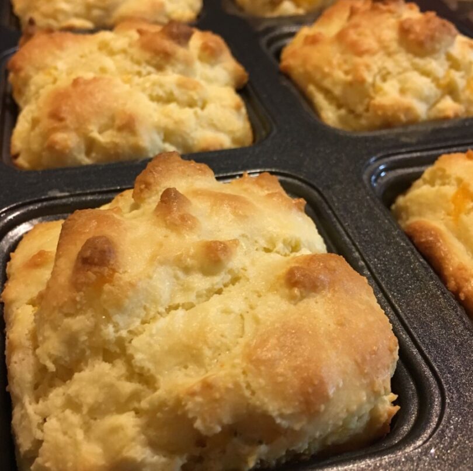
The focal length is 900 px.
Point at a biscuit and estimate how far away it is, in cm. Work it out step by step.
Position in the image: (125, 95)
Opposite edges: (18, 102), (244, 83)
Apparent span = sqrt((244 - 18)^2 + (102 - 83)^2) = 227 px
Real span: about 6.0 cm
Depth = focal length * real span / apparent span = 900 * 6.0 / 227 = 23.8 cm
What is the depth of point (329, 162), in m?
0.229
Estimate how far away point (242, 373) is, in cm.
16.6
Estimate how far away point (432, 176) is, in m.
0.221
